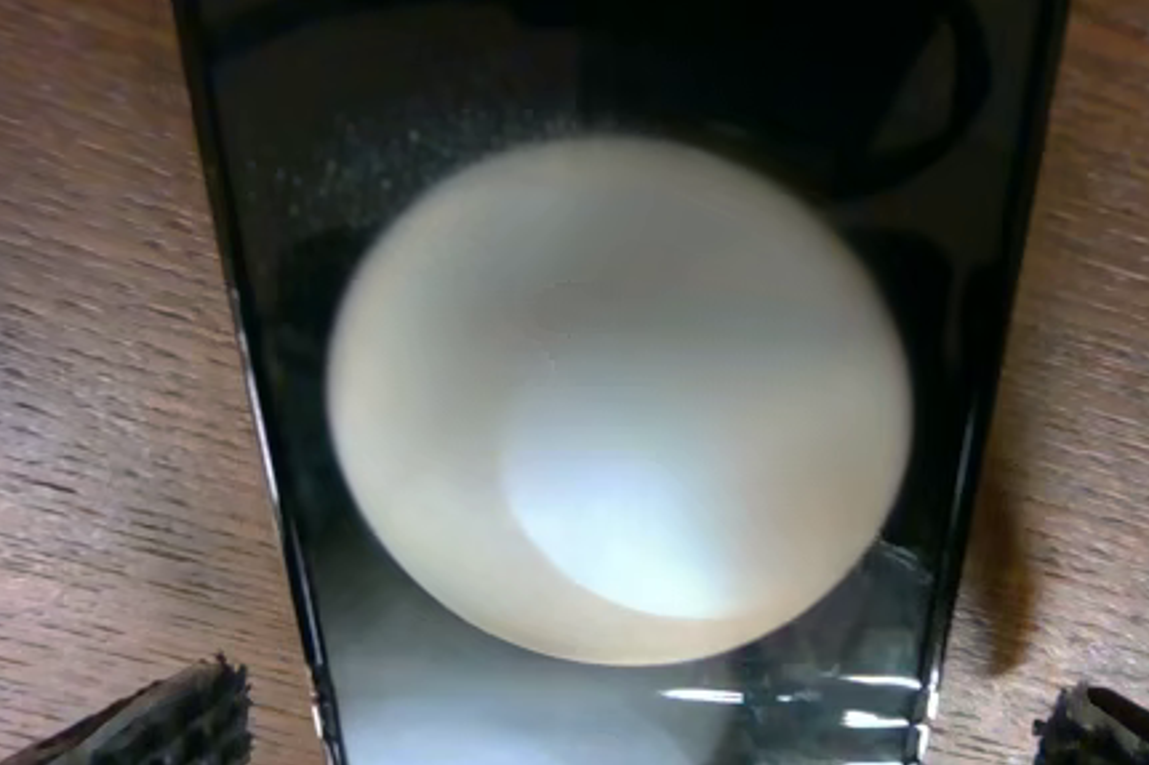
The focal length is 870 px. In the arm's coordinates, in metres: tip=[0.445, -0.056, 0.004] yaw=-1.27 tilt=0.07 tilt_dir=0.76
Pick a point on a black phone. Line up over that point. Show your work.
Black phone: pixel (841, 59)
Where the gripper would land: (655, 694)
Gap right in the image ≈ 0.015 m
Gap up in the image ≈ 0.068 m
Image right, in the arm's axes = (cos(yaw), sin(yaw)) = (cos(-1.27), sin(-1.27)) = (0.296, -0.955)
Image up, in the arm's axes = (-sin(yaw), cos(yaw)) = (0.955, 0.296)
Move = gap right × image right + gap up × image up = 0.015 × (0.296, -0.955) + 0.068 × (0.955, 0.296) = (0.069, 0.006) m
Goal = tip + move = (0.445, -0.056) + (0.069, 0.006) = (0.514, -0.050) m
Length of the move = √(0.069² + 0.006²) = 0.069 m
Lined up already (within 0.02 m)? 0.069 ≥ 0.02, so no
